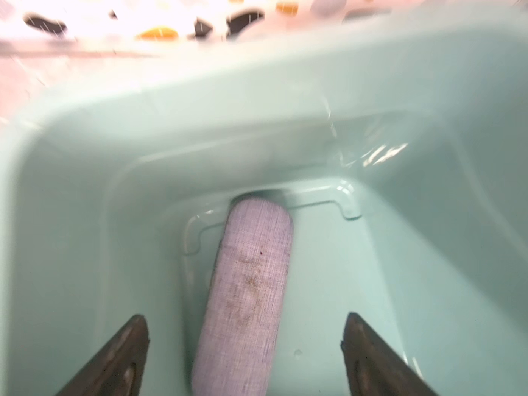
How far is the lilac woven-fabric case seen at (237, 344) displaced vertically from the end effector's aim, in the end effector frame?
[A] up 4.0 inches
[B] down 4.0 inches
B
How far is the lilac woven-fabric case displaced sideways from the gripper fingers in inches?
left 0.3 inches
What's the distance to the lilac woven-fabric case from the camera position?
[A] 14.0 inches
[B] 25.7 inches
[C] 4.1 inches
[D] 7.6 inches
D
